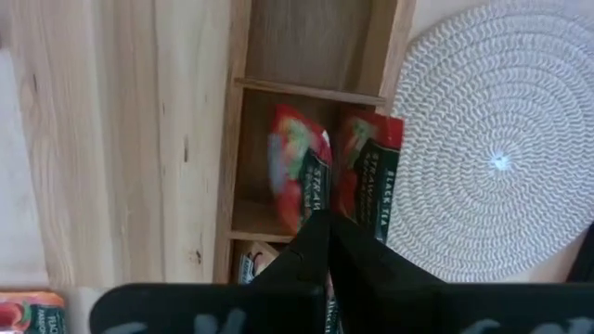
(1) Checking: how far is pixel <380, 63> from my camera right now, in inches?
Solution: 6 in.
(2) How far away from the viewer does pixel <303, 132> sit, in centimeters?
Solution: 14 cm.
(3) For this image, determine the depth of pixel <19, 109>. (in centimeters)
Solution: 17 cm.
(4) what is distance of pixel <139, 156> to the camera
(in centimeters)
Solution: 19 cm.
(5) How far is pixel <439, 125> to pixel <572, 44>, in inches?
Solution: 4 in.
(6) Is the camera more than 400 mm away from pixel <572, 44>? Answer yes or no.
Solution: No.
